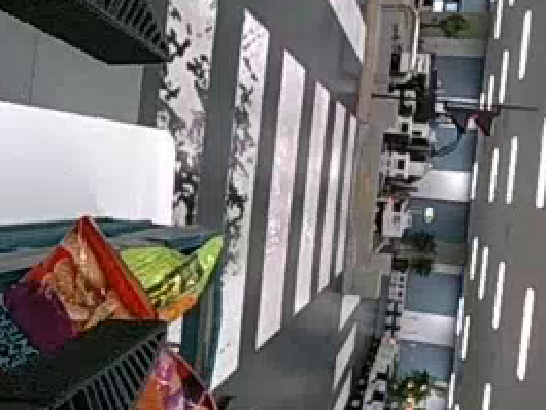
Please compare the point at column 326, row 99 and the point at column 198, row 29 and say which is nearer to the camera. -> The point at column 198, row 29
Who's closer to the camera, the point at column 367, row 54 or the point at column 398, row 64? -> The point at column 367, row 54
Tell which is farther away: the point at column 279, row 264 or the point at column 413, row 143. -> The point at column 413, row 143
Report the depth value at the point at column 454, row 169. Use metres. A rough figure will do. -> 13.4 m
